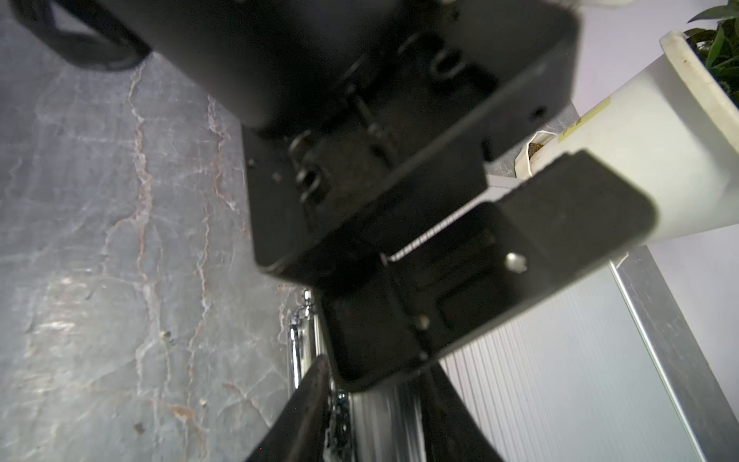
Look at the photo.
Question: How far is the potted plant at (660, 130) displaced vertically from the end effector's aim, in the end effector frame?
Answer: Up by 6.1 cm.

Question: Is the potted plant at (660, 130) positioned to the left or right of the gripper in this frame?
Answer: Right.

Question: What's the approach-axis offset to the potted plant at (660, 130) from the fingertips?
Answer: 14.2 cm.

